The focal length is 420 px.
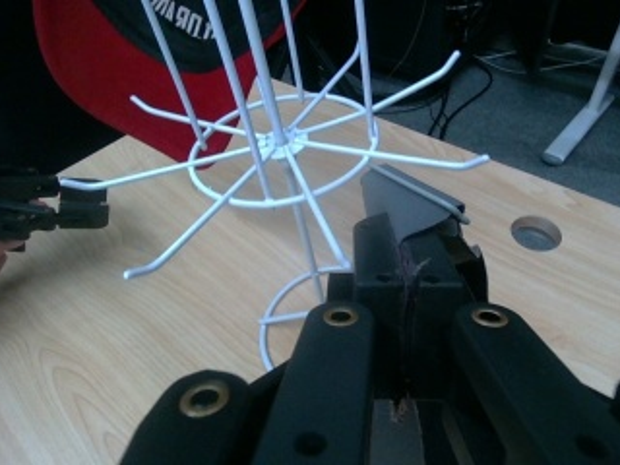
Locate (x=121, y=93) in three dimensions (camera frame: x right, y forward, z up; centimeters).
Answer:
(-15.1, 35.2, 11.2)

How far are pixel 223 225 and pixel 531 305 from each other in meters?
0.329

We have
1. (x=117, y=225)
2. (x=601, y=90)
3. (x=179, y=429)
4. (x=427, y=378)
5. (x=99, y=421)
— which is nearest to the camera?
(x=179, y=429)

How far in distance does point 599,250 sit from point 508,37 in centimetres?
194.2

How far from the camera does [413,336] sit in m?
0.080

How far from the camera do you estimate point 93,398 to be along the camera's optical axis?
0.368 meters

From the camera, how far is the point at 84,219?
1.332 feet

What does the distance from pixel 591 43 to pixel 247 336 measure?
2.119 m

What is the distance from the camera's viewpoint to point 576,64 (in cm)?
169.6

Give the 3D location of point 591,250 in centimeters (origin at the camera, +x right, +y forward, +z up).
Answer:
(27.8, 39.0, -1.8)

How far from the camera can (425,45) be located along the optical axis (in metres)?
1.553

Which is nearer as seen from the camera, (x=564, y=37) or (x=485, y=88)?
(x=485, y=88)

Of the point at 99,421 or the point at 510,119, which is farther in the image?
the point at 510,119

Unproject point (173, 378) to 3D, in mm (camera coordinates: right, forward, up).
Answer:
(-114, 368, -124)

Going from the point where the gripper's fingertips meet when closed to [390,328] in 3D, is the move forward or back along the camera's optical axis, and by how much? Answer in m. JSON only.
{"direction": "back", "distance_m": 0.029}

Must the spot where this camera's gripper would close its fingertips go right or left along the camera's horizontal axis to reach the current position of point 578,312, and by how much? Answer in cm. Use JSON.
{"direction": "right", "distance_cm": 21.7}

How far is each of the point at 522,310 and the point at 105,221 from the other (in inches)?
15.54

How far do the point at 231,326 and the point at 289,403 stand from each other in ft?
1.152

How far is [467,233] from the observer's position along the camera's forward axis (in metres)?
0.426

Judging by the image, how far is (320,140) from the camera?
57.9cm

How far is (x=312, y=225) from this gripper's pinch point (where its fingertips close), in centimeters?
35.6

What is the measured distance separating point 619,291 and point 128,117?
0.455m

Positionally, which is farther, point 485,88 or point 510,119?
point 485,88

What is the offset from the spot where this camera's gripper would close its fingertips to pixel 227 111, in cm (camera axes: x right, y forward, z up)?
(-8.4, 23.1, 10.3)

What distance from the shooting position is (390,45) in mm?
1651

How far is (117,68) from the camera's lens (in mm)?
341

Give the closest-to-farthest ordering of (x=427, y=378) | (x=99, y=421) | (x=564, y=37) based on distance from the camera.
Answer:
(x=427, y=378) → (x=99, y=421) → (x=564, y=37)
